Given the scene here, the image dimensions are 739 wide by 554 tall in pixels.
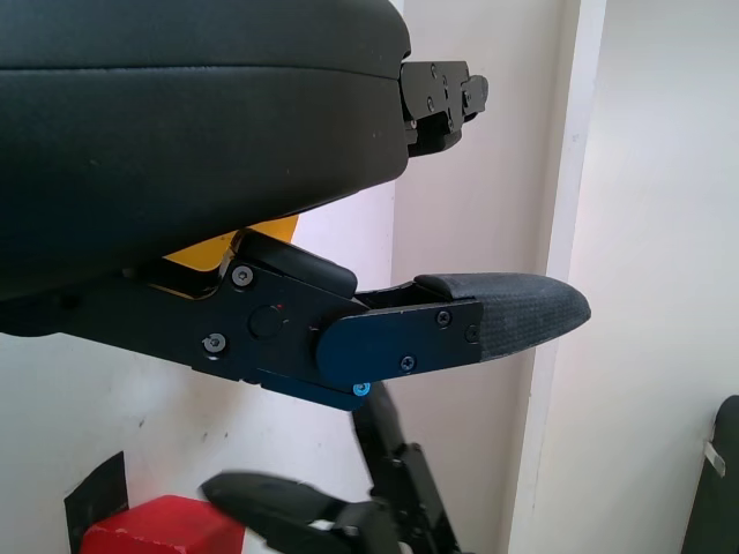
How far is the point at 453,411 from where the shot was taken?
2.527ft

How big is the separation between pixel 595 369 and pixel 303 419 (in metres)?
0.667

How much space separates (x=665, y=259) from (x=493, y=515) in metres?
0.554

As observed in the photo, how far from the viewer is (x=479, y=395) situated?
753 mm

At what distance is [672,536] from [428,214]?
91.4 centimetres

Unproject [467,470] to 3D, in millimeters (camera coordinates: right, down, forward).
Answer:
(175, 351, 800)

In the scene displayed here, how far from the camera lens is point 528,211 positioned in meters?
0.672

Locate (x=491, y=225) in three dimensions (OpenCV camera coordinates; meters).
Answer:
(0.186, -0.072, 0.687)

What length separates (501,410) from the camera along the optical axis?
75.5 cm

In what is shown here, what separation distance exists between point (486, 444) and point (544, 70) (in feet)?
1.964

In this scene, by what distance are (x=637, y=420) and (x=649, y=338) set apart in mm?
181

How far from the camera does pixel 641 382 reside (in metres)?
0.869

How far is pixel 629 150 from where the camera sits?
738 millimetres

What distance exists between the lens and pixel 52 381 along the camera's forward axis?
16.0 centimetres

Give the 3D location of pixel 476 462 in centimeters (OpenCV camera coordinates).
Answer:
(19.0, 33.3, 79.3)

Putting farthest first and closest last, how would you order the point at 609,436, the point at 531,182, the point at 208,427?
the point at 609,436
the point at 531,182
the point at 208,427

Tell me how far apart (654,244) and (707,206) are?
0.330 feet

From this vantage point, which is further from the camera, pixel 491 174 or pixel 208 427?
pixel 491 174

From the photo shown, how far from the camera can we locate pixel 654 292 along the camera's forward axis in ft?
2.661

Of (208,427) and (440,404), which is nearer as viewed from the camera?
(208,427)

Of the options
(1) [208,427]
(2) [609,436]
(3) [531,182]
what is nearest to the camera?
(1) [208,427]

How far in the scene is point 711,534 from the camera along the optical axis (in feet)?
2.960

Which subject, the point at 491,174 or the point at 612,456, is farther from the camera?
the point at 612,456
